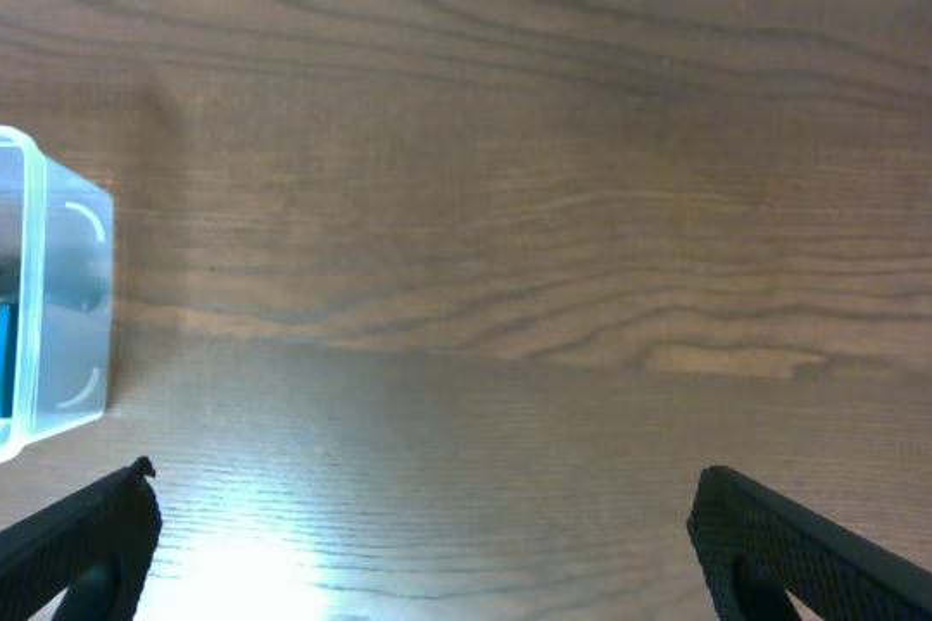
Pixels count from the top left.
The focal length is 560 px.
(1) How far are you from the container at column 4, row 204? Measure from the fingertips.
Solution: around 44.1 cm
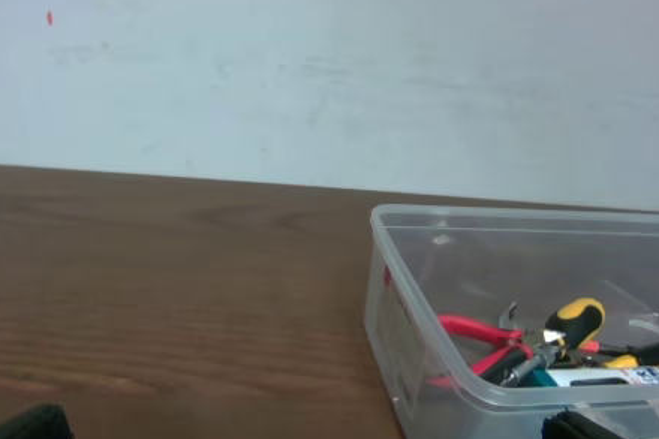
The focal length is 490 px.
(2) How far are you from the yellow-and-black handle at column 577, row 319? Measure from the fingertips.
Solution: around 32.7 cm
